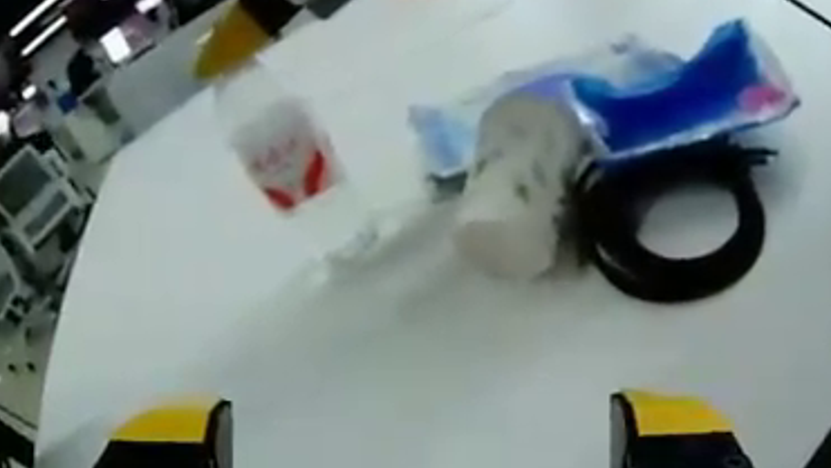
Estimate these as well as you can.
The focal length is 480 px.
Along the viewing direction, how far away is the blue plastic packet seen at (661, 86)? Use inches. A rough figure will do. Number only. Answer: 10
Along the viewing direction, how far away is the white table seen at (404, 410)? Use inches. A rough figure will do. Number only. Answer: 9
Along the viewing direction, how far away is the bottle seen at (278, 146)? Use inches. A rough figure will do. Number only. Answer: 10
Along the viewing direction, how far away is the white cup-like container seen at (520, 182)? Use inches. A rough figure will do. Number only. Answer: 9
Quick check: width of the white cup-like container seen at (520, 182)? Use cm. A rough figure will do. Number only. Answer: 5
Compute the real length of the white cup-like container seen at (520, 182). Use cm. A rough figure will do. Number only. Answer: 10
